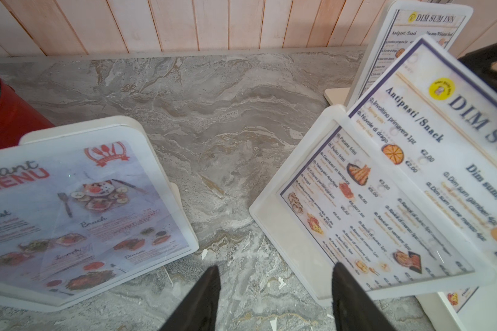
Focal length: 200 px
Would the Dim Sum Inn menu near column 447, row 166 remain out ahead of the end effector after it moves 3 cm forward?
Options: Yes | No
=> Yes
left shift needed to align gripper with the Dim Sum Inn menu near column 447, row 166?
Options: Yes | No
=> No
